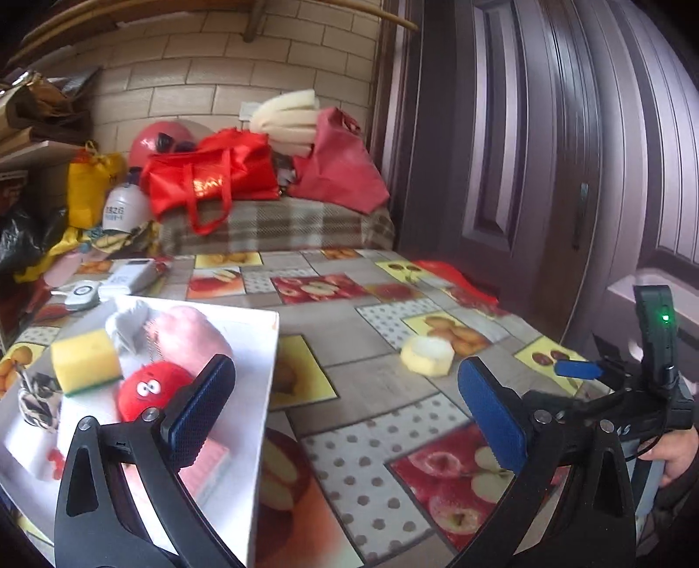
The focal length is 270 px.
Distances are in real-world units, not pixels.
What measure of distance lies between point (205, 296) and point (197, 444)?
372 mm

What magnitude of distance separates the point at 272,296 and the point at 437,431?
1.064 feet

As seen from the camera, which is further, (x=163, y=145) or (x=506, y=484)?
(x=163, y=145)

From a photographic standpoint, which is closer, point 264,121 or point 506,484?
point 506,484

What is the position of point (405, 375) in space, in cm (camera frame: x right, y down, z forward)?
(6.6, 10.0, 28.4)

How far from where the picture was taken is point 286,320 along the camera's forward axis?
36.5cm

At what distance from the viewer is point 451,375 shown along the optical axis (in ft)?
0.945

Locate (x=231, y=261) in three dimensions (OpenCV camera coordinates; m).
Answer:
(-0.255, -0.053, 0.560)

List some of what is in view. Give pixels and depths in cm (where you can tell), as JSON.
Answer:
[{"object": "fruit-print tablecloth", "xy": [371, 379], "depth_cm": 27.2}, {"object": "yellow sponge", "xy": [84, 360]}, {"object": "pink plush", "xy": [192, 332], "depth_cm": 16.2}, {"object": "red plush toy", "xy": [150, 388], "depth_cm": 12.9}, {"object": "white tray", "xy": [262, 393]}]

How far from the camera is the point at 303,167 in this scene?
0.822 m

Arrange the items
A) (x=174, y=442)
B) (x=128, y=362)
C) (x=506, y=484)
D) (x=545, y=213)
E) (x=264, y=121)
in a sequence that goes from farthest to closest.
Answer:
(x=264, y=121) → (x=545, y=213) → (x=128, y=362) → (x=506, y=484) → (x=174, y=442)

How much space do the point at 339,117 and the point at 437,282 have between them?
0.577 m

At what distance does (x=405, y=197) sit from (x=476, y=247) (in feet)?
0.954

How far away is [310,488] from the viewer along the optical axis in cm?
14.6

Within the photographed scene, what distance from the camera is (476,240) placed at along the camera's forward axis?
2.638 ft

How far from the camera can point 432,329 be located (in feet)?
1.274

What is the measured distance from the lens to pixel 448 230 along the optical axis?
912 millimetres

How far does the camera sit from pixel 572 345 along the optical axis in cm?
45.4
